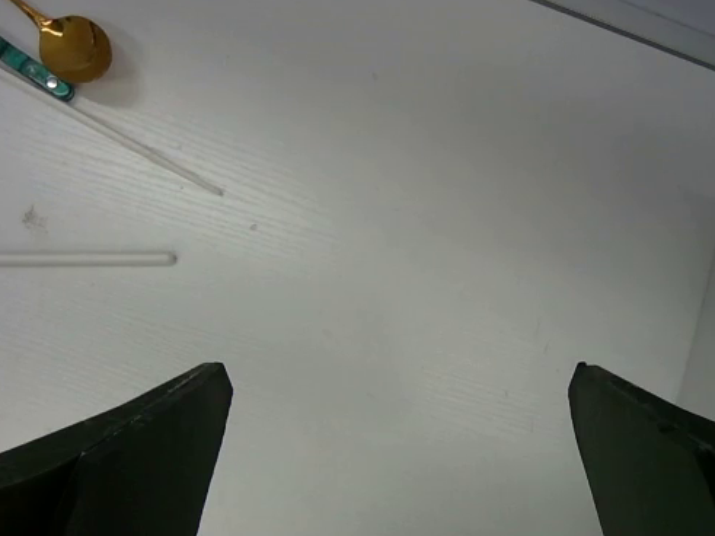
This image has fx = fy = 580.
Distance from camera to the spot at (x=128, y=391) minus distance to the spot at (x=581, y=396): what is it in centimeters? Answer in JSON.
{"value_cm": 24.2}
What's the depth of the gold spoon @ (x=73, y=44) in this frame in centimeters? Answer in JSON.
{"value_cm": 37.5}
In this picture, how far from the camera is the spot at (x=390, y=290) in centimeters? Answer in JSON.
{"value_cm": 38.5}
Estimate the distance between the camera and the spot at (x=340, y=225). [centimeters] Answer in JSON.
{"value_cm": 38.9}
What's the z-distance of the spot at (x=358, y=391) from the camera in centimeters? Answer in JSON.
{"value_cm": 37.9}
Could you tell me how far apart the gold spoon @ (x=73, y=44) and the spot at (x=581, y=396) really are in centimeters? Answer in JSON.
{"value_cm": 37.5}
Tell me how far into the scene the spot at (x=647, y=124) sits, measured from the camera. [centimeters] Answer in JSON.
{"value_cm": 40.0}
